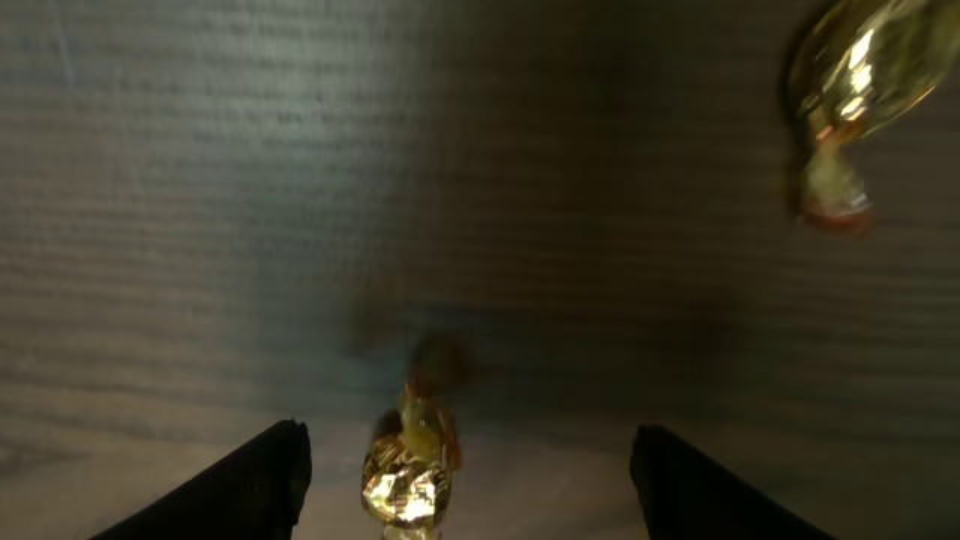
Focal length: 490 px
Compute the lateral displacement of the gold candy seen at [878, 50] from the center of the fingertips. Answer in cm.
That's 6.7cm right.

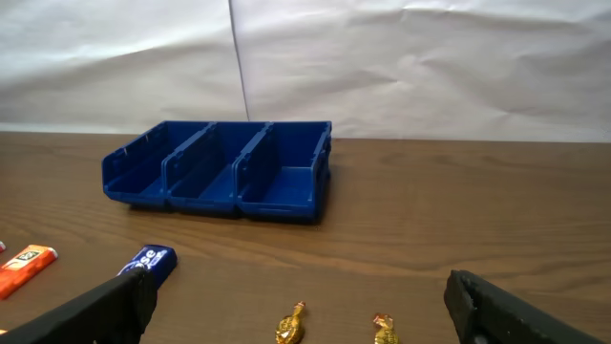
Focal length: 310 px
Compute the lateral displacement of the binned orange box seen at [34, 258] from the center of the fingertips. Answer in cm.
That's 30.8cm left.

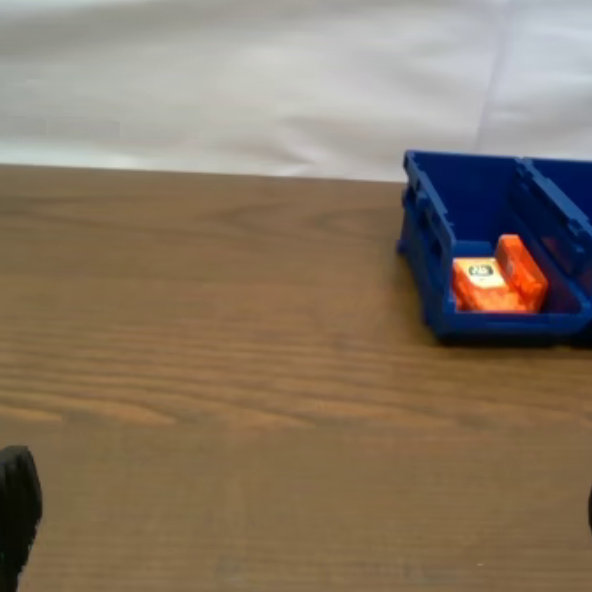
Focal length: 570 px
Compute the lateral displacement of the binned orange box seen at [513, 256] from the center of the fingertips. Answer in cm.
That's 13.2cm right.

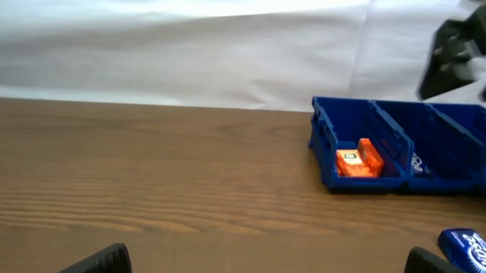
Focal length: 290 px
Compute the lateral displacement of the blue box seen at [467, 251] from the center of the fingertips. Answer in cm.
That's 19.8cm right.

